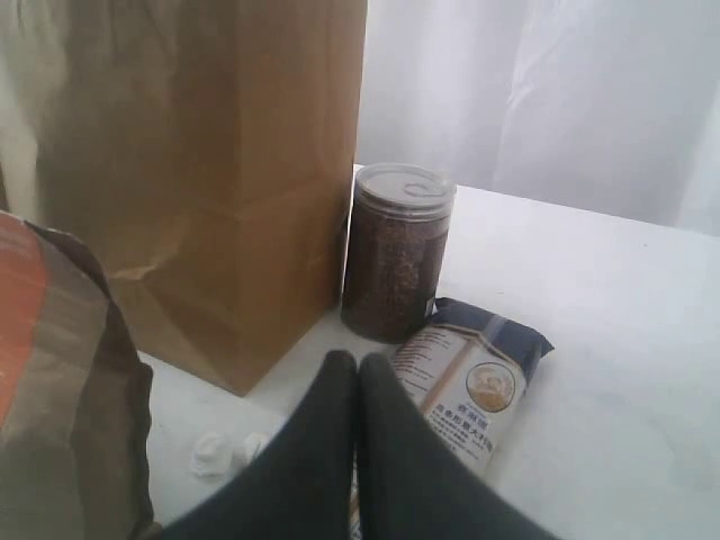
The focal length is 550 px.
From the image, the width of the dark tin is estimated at 7.1 cm.
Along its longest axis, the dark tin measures 13.8 cm.
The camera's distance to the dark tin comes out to 39.5 cm.
